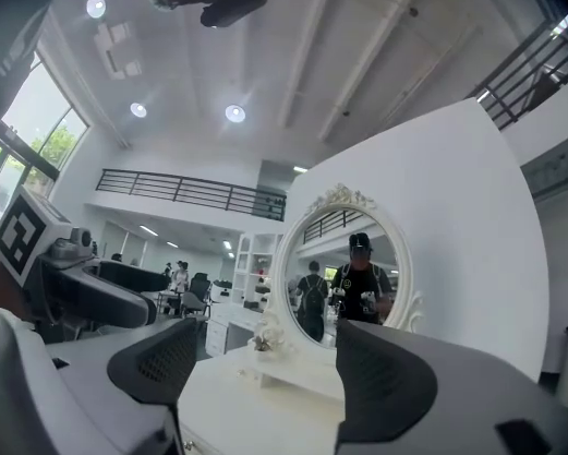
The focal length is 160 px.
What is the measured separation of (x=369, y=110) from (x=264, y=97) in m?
3.195

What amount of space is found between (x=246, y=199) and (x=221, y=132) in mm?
2556

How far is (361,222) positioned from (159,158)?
5545mm

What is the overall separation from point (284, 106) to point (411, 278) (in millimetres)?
5339

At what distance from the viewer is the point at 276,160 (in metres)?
5.288

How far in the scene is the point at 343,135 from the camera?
17.482 ft

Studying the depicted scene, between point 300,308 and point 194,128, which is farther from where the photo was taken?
point 194,128

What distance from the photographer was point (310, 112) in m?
4.614

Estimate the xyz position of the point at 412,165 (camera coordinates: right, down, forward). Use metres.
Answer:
(0.765, -0.375, 0.834)

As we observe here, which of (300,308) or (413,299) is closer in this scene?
(413,299)

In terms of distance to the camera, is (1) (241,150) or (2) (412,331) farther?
(1) (241,150)

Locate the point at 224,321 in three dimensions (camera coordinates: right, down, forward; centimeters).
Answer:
(-78.6, 124.4, 191.1)

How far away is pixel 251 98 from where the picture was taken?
406.2 cm

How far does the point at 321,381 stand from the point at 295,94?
18.727 feet

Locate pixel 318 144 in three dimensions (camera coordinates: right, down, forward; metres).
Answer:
(1.267, -2.966, 5.610)

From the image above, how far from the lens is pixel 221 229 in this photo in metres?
4.016

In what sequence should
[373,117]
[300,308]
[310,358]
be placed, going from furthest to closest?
[373,117], [300,308], [310,358]

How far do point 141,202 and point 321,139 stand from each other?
585.6cm

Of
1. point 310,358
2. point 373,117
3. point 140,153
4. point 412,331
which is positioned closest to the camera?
point 412,331

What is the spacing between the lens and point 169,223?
3841mm

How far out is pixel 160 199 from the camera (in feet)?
11.967

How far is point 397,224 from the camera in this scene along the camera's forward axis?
1.898ft

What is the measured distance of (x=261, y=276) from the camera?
7.945 feet
